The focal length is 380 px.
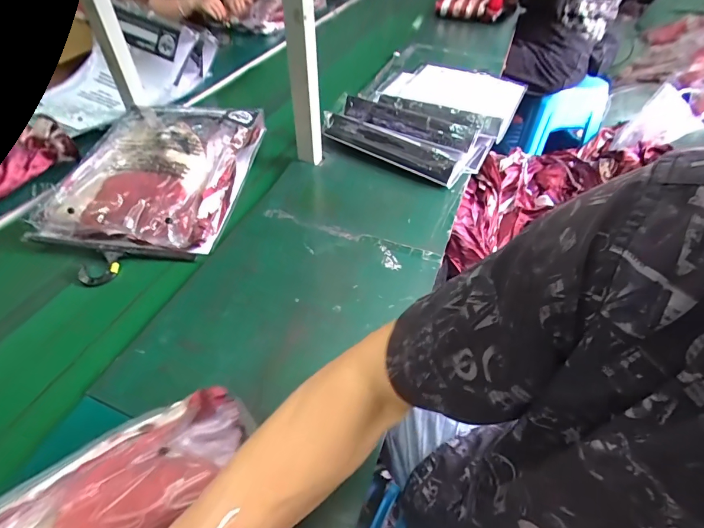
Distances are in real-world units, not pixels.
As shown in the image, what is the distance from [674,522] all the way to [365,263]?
0.476 meters

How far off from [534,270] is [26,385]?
23.81 inches

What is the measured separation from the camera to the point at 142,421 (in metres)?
0.372

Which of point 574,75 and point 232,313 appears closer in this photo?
point 232,313

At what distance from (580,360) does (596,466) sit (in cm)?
5.2

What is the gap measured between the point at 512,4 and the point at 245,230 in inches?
62.28

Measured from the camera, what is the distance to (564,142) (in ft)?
5.600

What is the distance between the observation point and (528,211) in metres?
1.146

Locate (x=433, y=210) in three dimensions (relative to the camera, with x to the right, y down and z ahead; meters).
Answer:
(0.152, -0.100, 0.714)

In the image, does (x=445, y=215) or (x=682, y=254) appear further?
(x=445, y=215)

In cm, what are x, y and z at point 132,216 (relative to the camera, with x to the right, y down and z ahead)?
(-35.5, -7.7, 61.9)

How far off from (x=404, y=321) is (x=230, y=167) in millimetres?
558

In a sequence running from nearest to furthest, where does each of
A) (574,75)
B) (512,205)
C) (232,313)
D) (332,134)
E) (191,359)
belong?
(191,359)
(232,313)
(332,134)
(512,205)
(574,75)

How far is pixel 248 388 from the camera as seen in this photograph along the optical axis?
46.3 centimetres

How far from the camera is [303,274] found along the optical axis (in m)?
0.593

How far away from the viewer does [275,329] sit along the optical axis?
0.529 metres

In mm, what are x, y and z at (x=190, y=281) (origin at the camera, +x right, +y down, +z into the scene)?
(-251, 27, 593)

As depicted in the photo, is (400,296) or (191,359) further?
(400,296)

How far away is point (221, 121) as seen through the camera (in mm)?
781

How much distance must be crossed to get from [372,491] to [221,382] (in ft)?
2.413

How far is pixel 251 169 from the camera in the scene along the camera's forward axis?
2.604 ft

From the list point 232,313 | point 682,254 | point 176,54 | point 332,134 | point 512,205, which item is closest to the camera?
point 682,254

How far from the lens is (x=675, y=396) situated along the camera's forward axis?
0.541 feet
